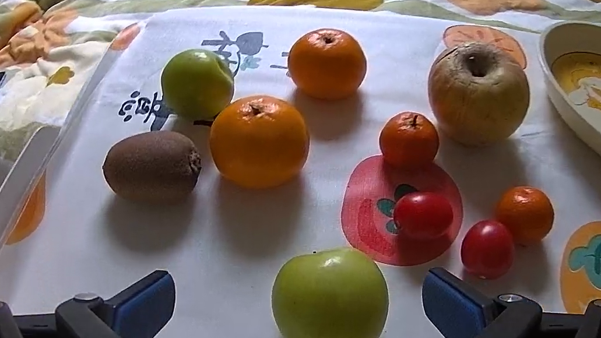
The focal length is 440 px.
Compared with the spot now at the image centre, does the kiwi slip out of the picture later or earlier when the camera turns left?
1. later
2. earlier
1
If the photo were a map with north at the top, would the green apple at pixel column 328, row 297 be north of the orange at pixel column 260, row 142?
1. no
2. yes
1
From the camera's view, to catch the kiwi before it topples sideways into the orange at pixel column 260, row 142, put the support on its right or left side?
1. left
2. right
2
